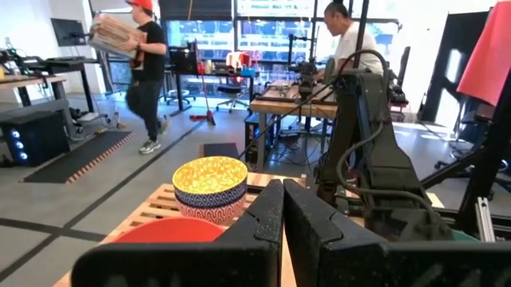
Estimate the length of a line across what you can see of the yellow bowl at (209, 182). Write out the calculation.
True size ≈ 12.2 cm
Edges: (172, 182), (246, 182)
Size in pixels = 246 − 172 = 74 px
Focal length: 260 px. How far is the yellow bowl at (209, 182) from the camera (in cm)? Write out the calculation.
Distance from the camera = focal length × true size ÷ size in pixels = 260 × 12.2 ÷ 74 = 42.9 cm
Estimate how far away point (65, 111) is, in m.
3.15
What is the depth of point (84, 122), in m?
3.53
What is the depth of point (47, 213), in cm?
198.0
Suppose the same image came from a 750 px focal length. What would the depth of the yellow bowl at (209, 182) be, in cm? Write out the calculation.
Distance from the camera = focal length × true size ÷ size in pixels = 750 × 12.2 ÷ 74 = 123.6 cm
